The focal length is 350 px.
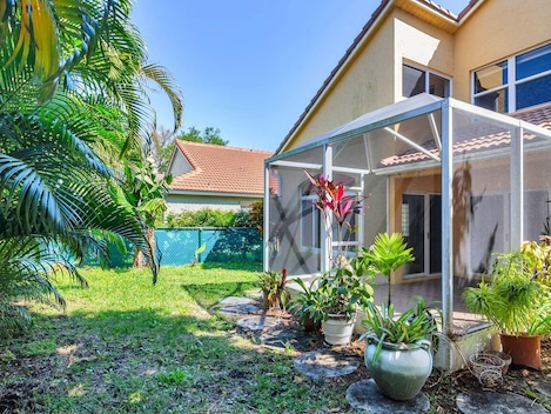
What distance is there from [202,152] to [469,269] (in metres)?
20.5

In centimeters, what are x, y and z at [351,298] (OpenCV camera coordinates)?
(115, 136, 512)

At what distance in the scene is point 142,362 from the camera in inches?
196

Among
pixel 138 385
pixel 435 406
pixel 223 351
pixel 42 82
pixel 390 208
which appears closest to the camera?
pixel 42 82

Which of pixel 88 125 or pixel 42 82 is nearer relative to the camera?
pixel 42 82

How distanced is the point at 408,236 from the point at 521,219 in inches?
152

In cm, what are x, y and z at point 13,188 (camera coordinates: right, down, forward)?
(-196, -13, 292)

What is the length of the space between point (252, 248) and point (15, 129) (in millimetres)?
12132

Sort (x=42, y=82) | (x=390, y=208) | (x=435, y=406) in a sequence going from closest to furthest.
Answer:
(x=42, y=82), (x=435, y=406), (x=390, y=208)

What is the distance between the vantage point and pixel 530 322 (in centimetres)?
426

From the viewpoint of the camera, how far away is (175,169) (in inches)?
986

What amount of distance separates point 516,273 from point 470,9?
9523 millimetres

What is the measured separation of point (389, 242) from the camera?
4745 mm

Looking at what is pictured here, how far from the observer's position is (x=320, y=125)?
1288cm

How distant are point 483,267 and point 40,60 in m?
5.44

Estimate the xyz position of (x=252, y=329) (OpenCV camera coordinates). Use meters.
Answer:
(-0.39, 2.20, 6.30)

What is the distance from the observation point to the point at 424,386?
3.93 metres

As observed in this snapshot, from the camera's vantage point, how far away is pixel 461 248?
4727 mm

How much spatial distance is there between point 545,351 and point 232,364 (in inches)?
181

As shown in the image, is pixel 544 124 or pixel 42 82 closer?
pixel 42 82

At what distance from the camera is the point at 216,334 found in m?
6.11

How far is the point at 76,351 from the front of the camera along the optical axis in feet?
18.0

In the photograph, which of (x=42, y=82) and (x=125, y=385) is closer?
(x=42, y=82)
